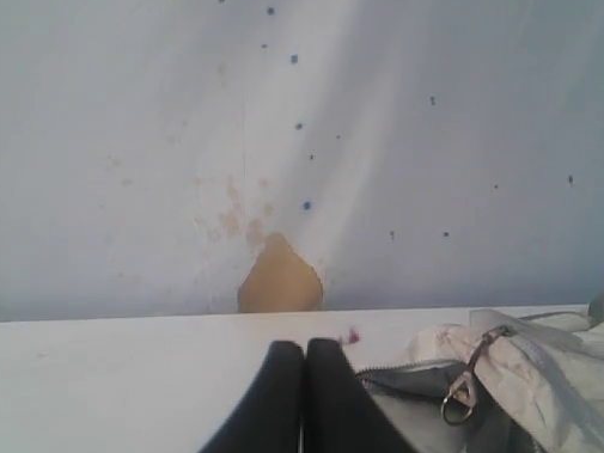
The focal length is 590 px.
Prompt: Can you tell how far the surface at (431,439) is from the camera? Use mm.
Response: 459 mm, roughly.

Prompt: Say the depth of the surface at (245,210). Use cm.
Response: About 77.0 cm.

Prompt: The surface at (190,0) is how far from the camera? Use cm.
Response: Maybe 67.8 cm.

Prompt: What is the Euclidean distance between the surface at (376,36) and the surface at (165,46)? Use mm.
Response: My estimate is 250 mm.

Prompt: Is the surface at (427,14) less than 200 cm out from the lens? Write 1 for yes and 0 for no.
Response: 1

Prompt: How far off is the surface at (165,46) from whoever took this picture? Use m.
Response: I'd say 0.692 m.

